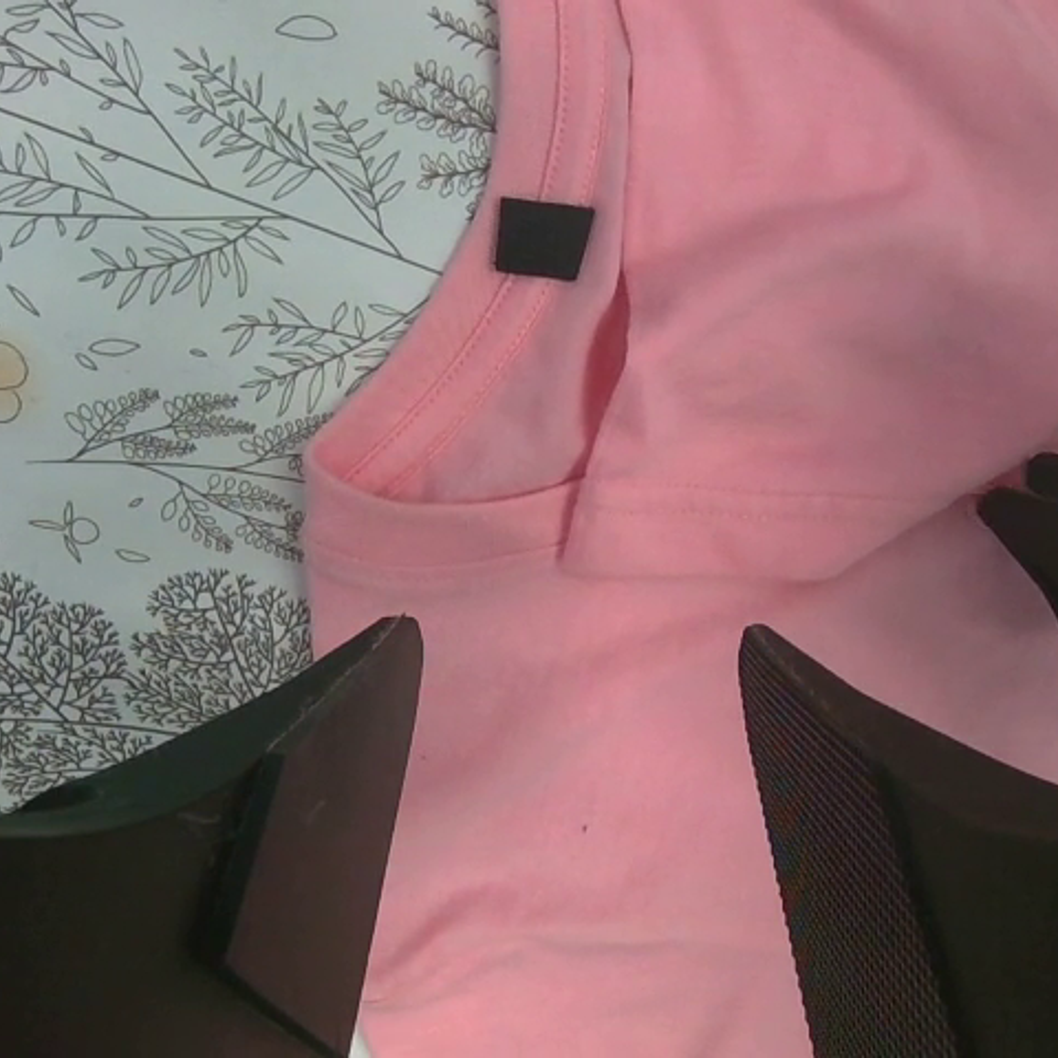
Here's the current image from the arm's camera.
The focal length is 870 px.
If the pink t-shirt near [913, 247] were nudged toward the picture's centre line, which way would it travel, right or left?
Left.
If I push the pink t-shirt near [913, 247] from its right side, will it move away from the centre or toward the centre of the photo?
Toward the centre.
